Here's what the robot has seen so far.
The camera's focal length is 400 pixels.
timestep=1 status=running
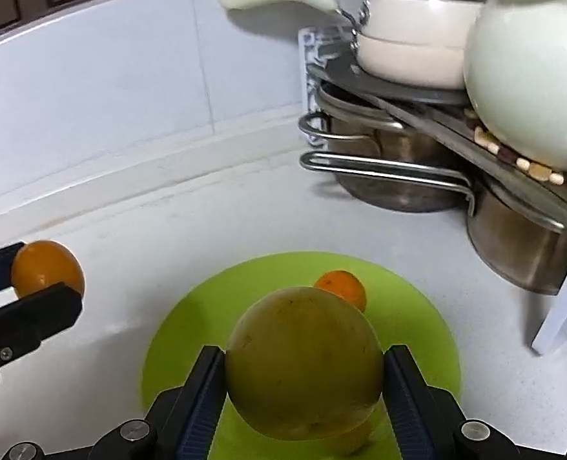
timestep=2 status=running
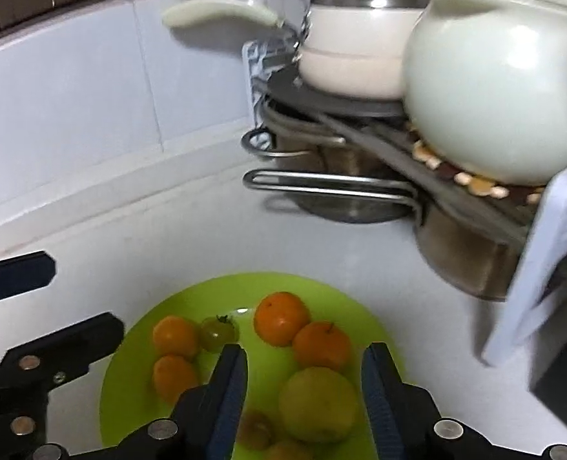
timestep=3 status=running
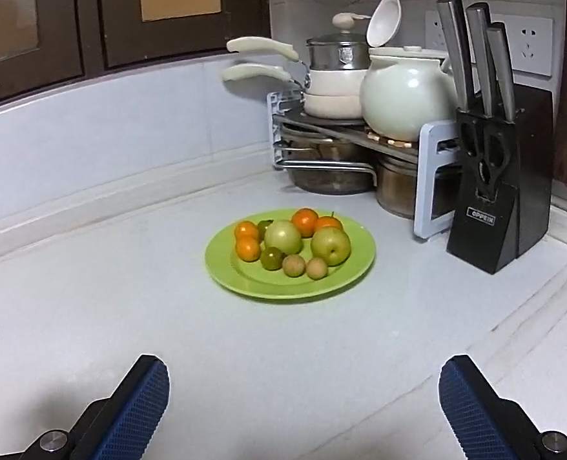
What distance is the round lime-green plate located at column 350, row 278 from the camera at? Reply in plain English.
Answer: The estimated depth of the round lime-green plate located at column 350, row 278 from the camera is 445mm.
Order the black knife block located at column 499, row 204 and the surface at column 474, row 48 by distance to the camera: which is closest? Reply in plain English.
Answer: Of the black knife block located at column 499, row 204 and the surface at column 474, row 48, the lower depth value goes to the surface at column 474, row 48.
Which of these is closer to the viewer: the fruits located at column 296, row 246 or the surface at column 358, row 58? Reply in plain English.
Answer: Looking at the fruits located at column 296, row 246 and the surface at column 358, row 58, what sits nearer the lens is the fruits located at column 296, row 246.
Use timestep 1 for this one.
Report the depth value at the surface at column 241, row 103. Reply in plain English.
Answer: Along the camera's viewing axis, the surface at column 241, row 103 is 496mm out.
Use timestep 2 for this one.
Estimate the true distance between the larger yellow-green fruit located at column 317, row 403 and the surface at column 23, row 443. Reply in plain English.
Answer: A string stretched from the larger yellow-green fruit located at column 317, row 403 to the surface at column 23, row 443 would measure 170mm.
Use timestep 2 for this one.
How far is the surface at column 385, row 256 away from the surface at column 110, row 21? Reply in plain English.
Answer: The real-world distance between the surface at column 385, row 256 and the surface at column 110, row 21 is approximately 397mm.
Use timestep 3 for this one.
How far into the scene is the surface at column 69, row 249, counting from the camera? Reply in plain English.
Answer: Looking through the camera, the surface at column 69, row 249 is about 598mm away.
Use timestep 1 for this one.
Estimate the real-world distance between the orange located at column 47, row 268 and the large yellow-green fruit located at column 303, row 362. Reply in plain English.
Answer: Straight-line distance, the orange located at column 47, row 268 to the large yellow-green fruit located at column 303, row 362: 104mm.
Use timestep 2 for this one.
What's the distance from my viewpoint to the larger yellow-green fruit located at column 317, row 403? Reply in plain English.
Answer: The z-distance from the camera to the larger yellow-green fruit located at column 317, row 403 is 215mm.
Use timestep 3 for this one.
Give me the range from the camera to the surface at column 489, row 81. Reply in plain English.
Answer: The camera depth at the surface at column 489, row 81 is 359mm.
